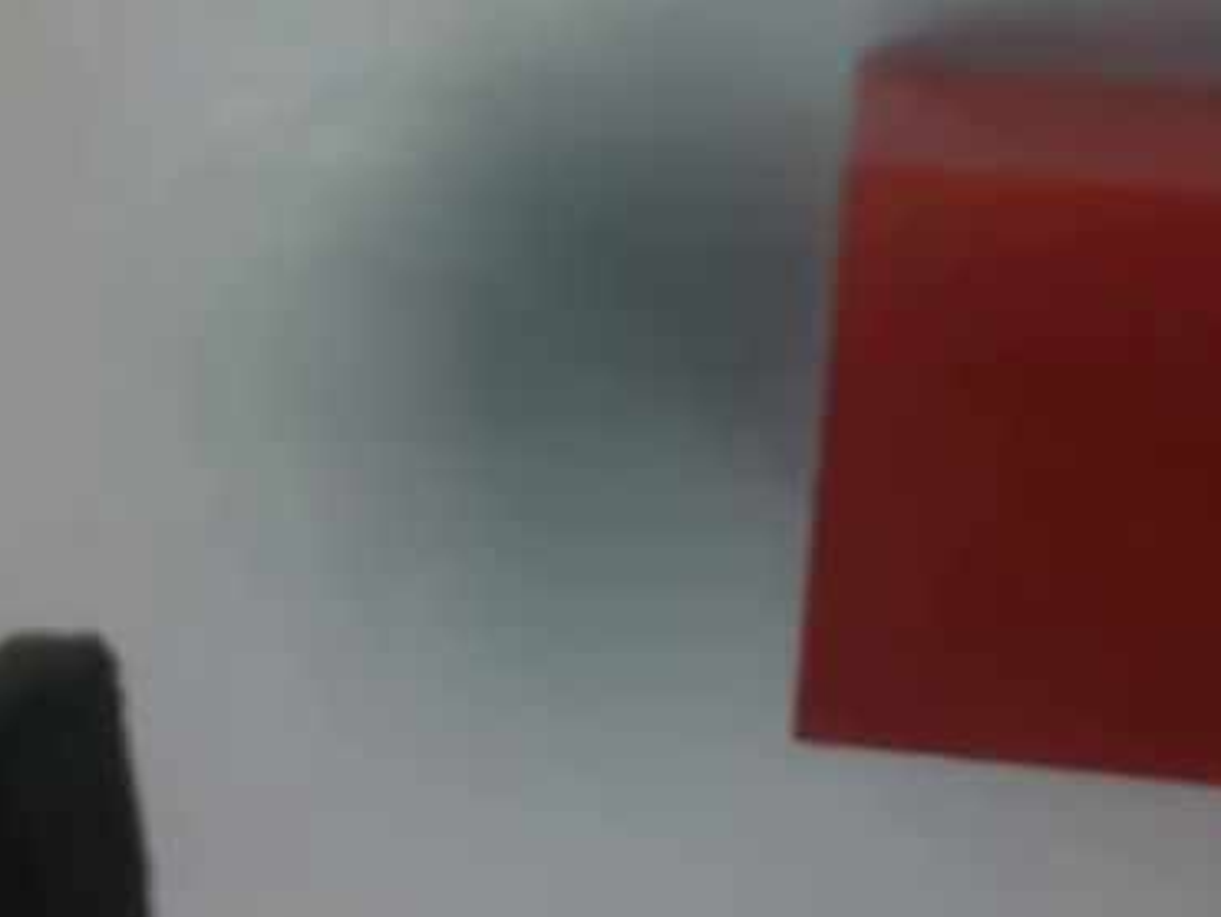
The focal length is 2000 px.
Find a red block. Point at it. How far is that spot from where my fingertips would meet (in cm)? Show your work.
Where the fingertips would meet: at (781, 707), depth ~ 12.0 cm
Red block: at (1153, 328), depth ~ 12.5 cm
Forward = object depth - fingertip depth = 12.5 - 12.0 = 0.5 cm
Right of the fingertips ~ 2.3 cm
Down from the fingertips ~ -2.2 cm
Straight-line distance = sqrt(forward**2 + right**2 + down**2) = sqrt(0.5**2 + 2.3**2 + (-2.2)**2) = 3.2 cm
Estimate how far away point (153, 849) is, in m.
0.18
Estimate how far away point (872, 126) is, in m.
0.14
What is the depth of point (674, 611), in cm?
16.9
